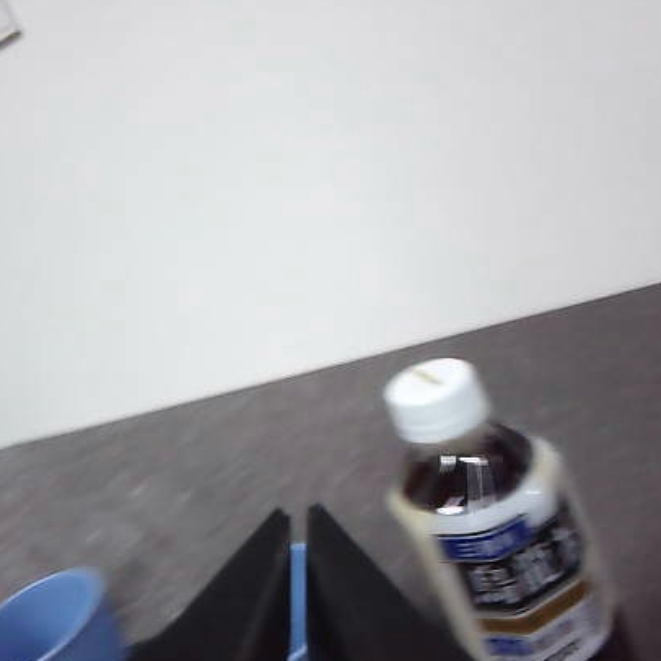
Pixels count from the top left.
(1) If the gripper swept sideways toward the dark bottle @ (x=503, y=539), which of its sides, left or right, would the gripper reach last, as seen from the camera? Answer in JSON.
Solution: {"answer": "right"}
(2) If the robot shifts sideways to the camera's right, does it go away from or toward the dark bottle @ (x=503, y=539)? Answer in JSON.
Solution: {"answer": "toward"}
